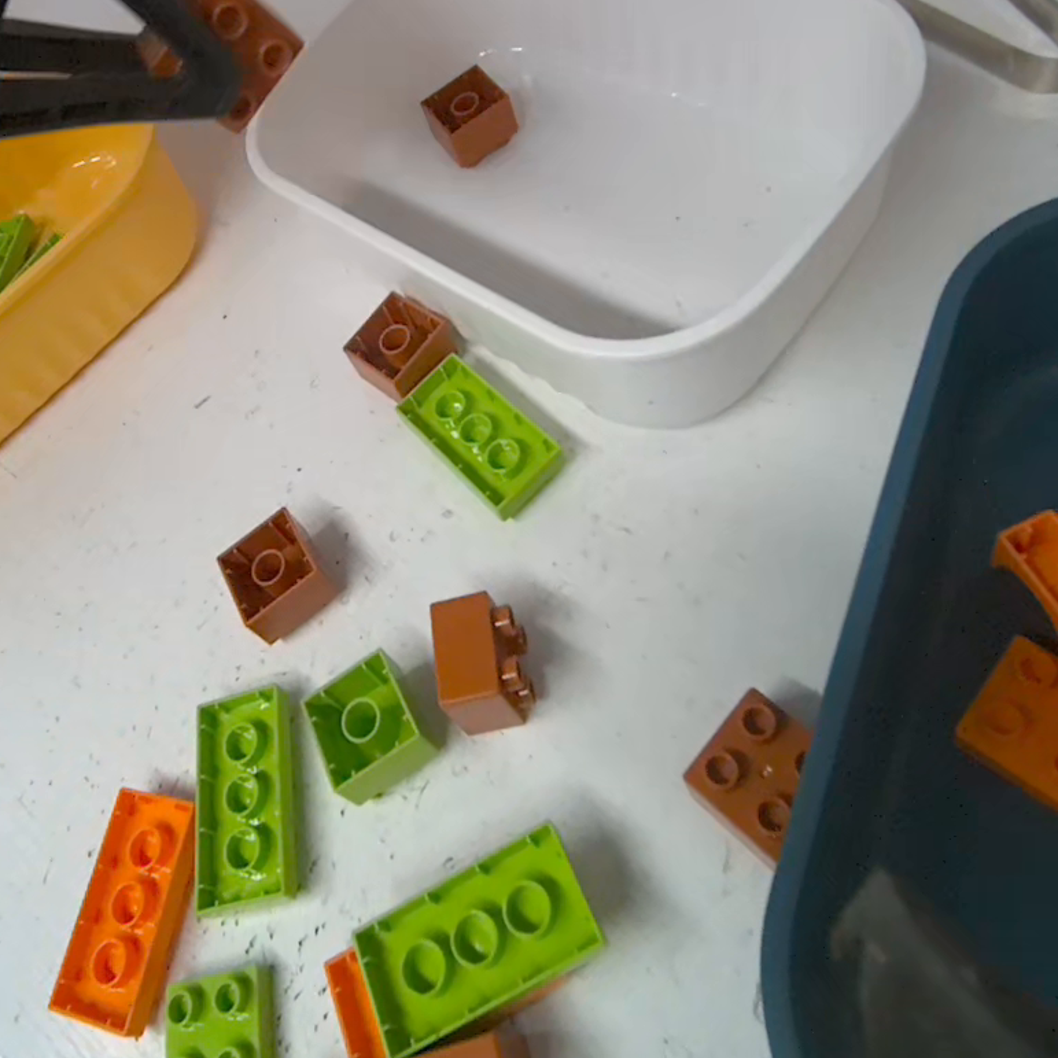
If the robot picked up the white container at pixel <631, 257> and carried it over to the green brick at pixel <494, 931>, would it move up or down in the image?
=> down
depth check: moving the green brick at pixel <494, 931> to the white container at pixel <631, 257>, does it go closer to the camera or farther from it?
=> farther
